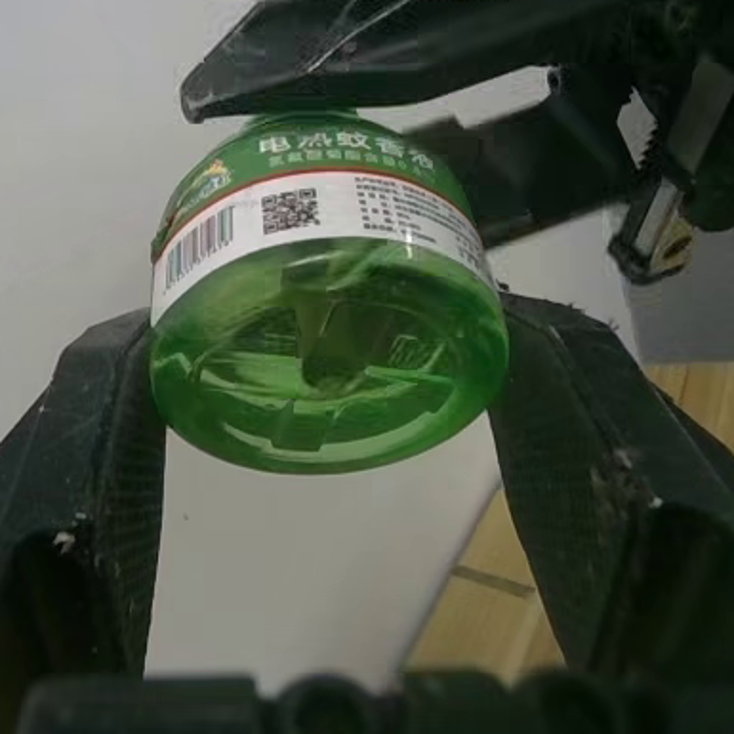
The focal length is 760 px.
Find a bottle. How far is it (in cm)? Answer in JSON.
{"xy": [330, 342], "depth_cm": 8.2}
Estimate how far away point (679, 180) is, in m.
0.12
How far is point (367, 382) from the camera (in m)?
0.09
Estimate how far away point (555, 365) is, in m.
0.07
